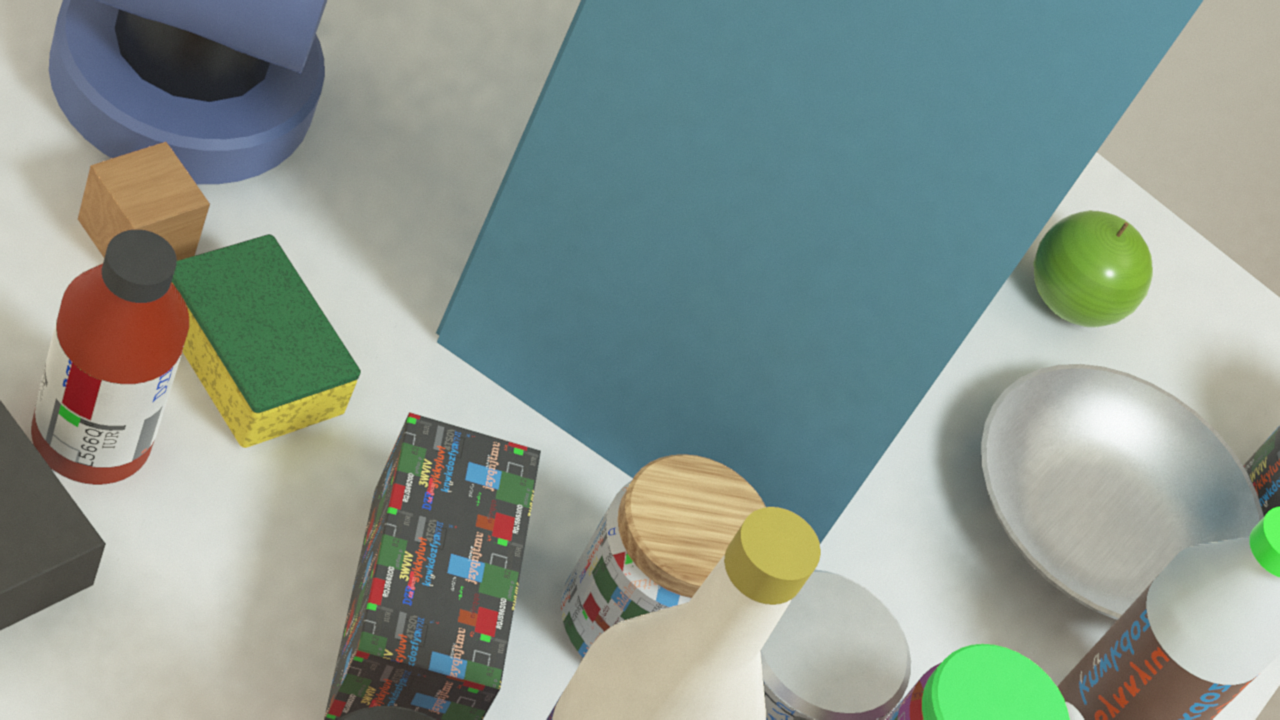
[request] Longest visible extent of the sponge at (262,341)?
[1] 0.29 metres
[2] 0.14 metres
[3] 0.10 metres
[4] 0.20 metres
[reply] 3
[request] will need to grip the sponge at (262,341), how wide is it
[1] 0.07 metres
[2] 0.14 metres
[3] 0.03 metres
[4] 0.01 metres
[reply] 1
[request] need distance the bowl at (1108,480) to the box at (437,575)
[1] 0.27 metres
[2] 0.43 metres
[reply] 2
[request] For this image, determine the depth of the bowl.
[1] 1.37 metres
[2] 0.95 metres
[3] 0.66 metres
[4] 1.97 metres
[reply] 1
